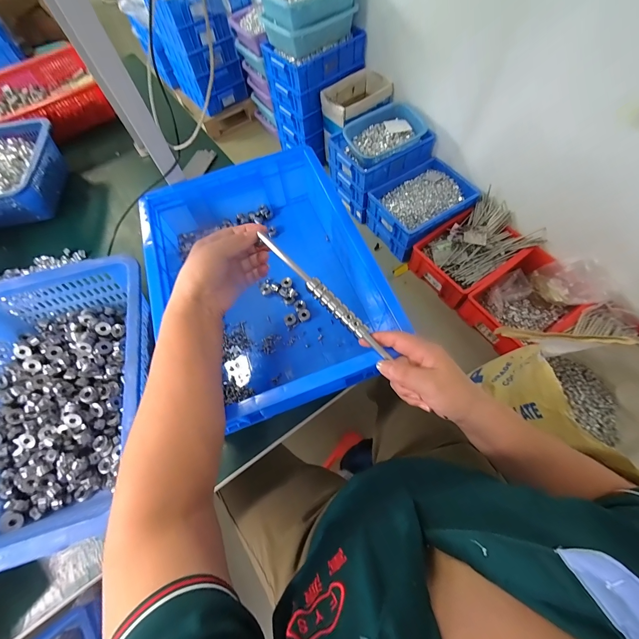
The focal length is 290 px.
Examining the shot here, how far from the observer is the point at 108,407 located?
41.2 cm

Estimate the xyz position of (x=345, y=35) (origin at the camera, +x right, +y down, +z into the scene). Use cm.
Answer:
(12.5, -135.1, 140.2)

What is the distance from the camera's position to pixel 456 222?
1.389 meters

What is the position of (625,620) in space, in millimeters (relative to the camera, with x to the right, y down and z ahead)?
(144, 142, 139)

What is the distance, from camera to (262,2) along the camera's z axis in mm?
1267

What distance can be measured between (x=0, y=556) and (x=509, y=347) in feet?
4.330

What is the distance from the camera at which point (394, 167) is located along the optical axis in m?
1.431

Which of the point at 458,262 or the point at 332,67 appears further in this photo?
the point at 332,67

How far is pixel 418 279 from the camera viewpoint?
1348 mm

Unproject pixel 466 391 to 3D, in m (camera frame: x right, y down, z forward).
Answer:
(0.156, 0.076, 0.312)

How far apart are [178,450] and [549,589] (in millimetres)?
278

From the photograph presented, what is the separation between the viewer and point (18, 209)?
59.1 cm

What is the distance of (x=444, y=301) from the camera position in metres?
1.310

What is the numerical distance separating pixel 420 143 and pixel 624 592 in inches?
64.61

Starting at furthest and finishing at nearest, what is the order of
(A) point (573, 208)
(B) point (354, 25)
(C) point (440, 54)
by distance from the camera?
(B) point (354, 25)
(C) point (440, 54)
(A) point (573, 208)

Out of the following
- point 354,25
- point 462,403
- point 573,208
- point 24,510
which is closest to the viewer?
point 462,403

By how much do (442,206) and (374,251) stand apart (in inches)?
14.45

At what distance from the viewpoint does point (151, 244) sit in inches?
17.88

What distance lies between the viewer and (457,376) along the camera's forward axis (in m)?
0.316

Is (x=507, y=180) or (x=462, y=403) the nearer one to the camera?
(x=462, y=403)

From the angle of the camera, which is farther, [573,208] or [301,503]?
[573,208]

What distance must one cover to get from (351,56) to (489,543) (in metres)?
1.931

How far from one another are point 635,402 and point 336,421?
0.853 meters
